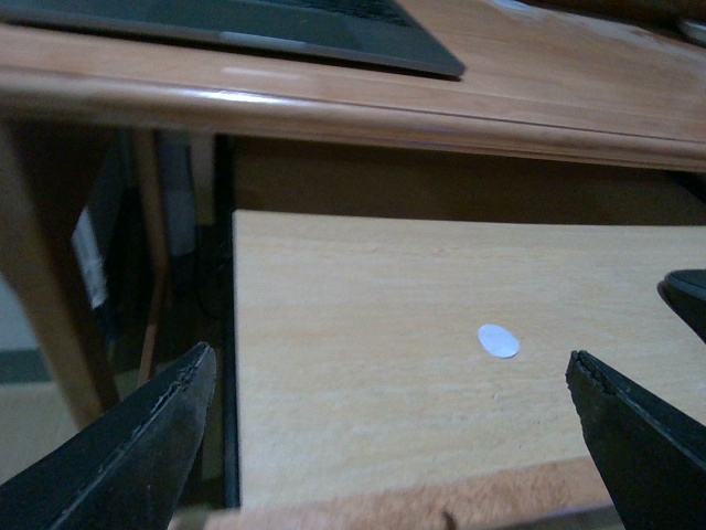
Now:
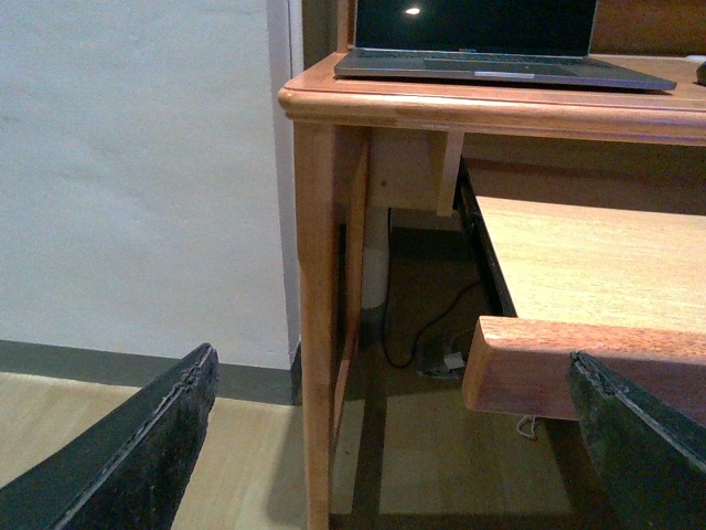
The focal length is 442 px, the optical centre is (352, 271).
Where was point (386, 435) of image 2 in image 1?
hidden
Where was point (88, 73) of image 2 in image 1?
out of view
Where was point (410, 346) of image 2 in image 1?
hidden
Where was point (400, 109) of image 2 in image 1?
[96, 103]
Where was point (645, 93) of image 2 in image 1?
[435, 76]
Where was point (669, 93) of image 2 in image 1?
[459, 76]
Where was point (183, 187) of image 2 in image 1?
out of view
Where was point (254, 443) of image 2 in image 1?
[44, 434]
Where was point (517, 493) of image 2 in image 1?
hidden
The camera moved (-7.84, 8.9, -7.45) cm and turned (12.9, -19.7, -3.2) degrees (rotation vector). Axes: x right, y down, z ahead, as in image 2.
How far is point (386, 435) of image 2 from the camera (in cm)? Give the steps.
In image 1: hidden, so can't triangulate
Depth: about 90.4 cm
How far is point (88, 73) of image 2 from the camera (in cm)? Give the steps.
In image 1: out of view, so can't triangulate
Depth: about 63.7 cm
